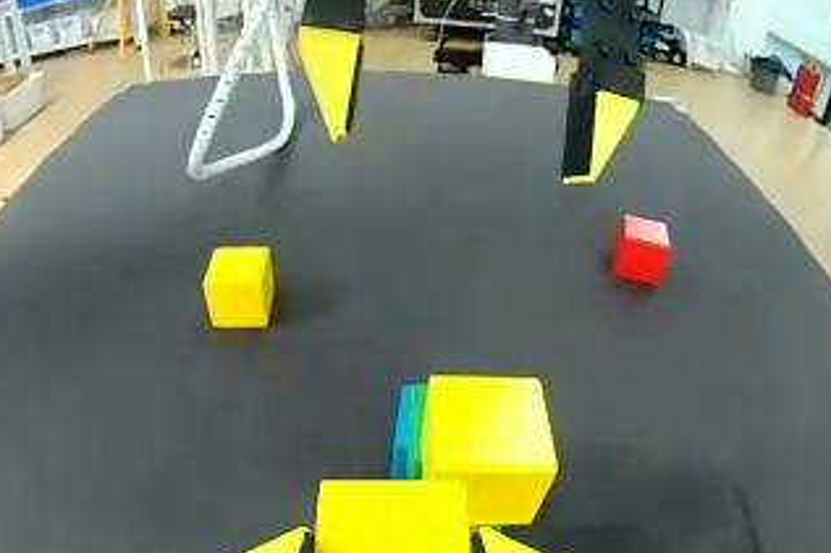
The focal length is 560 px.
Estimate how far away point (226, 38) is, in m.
3.087
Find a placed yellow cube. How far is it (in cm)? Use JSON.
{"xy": [488, 446], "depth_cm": 12.9}
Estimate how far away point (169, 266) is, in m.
0.314
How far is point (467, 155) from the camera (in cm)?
43.0
